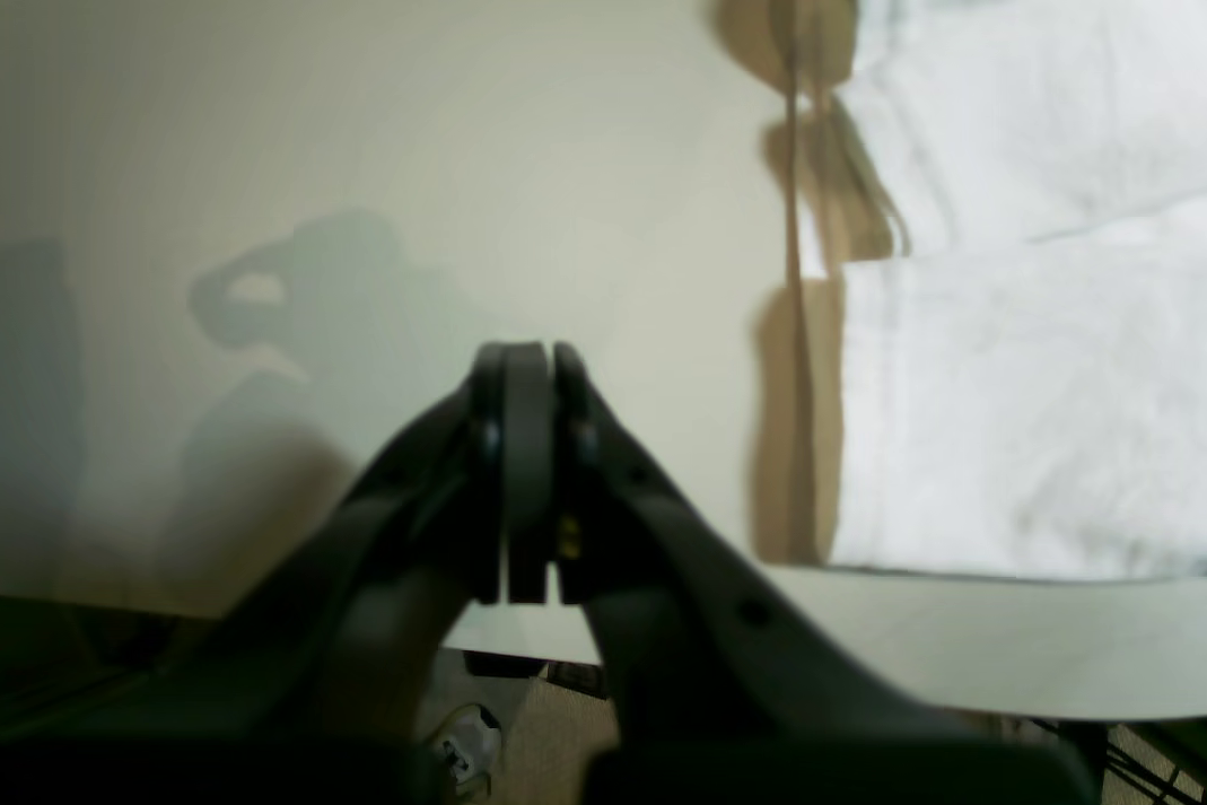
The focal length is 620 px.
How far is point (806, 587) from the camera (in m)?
0.182
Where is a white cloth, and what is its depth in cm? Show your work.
Pixel: (1039, 353)
Edges: (1025, 246), (1025, 577)
Size in the image = 577 − 246 = 331 px
Actual size ≈ 9.0 cm
Distance from the camera = focal length × actual size / size in the image = 620 × 9.0 / 331 = 16.9 cm
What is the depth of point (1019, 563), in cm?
16.4
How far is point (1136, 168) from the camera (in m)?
0.159
